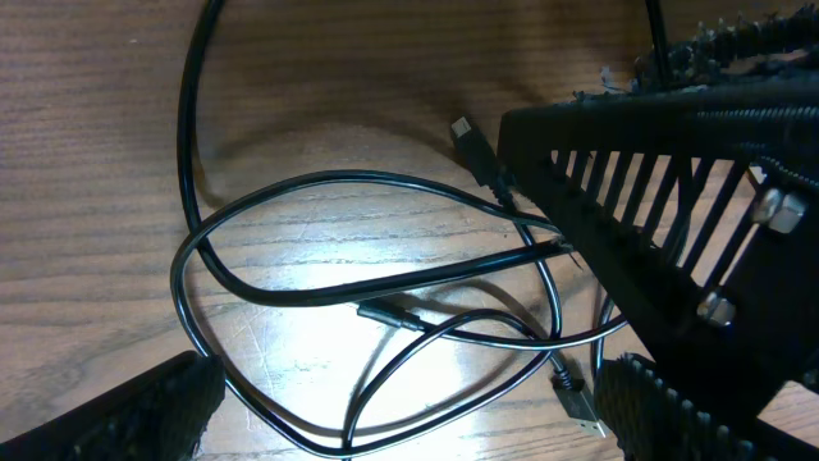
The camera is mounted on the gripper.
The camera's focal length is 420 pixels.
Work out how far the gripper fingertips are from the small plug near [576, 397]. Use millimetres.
131

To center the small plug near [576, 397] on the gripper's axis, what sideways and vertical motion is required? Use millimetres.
77 to the right, 82 down

